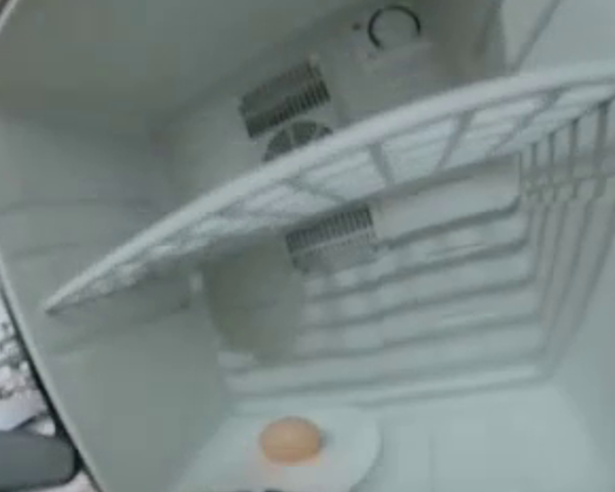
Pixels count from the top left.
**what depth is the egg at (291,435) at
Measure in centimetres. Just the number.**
23.5

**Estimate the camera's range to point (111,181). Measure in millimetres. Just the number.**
293

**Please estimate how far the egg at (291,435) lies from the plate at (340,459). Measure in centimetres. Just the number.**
4.7

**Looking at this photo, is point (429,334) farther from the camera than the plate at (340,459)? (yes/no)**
yes

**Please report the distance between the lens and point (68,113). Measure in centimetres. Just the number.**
25.6

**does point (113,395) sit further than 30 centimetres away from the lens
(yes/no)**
no

